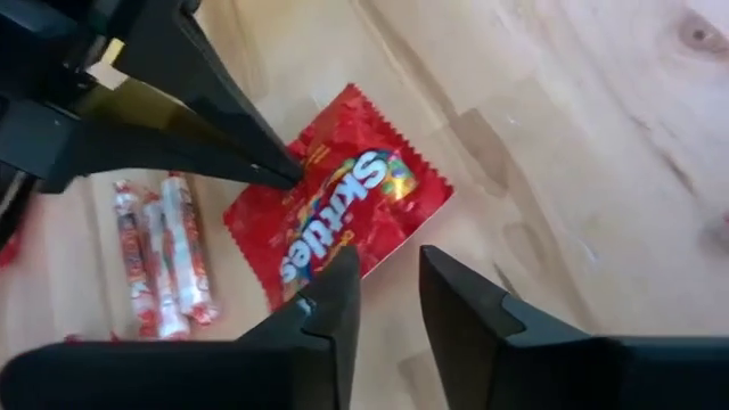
| fingertip-to-red packet at (370, 191) displacement | 0.8 centimeters left / 1.2 centimeters up / 3.3 centimeters forward. |
